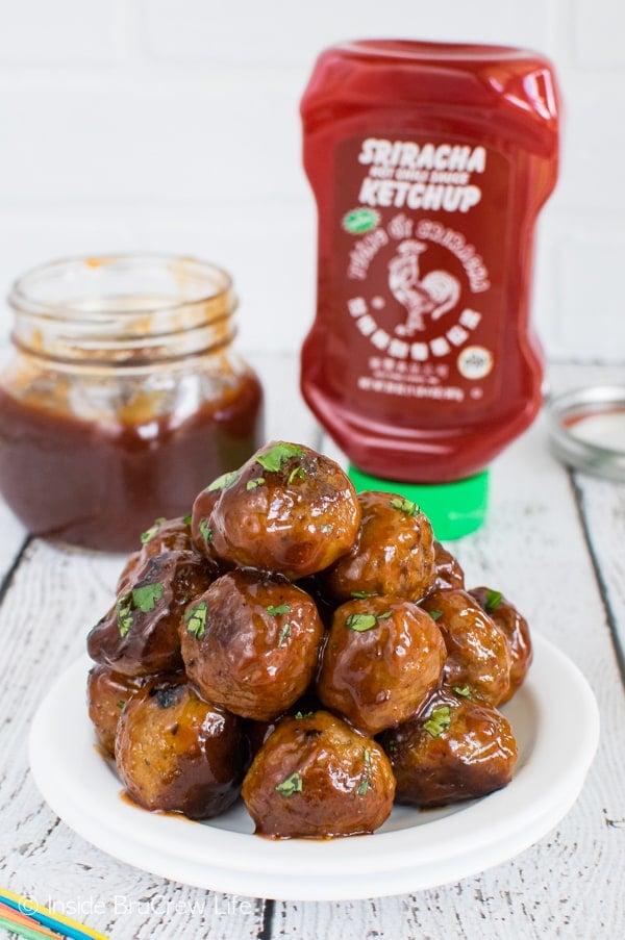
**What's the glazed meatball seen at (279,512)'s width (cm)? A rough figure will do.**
5 centimeters

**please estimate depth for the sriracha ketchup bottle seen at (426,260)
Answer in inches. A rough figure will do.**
27 inches

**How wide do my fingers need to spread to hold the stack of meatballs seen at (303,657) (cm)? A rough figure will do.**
12 centimeters

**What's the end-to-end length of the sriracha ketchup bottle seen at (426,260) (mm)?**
188 millimeters

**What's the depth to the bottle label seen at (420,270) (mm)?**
700 millimeters

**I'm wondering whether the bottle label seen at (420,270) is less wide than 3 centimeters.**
no

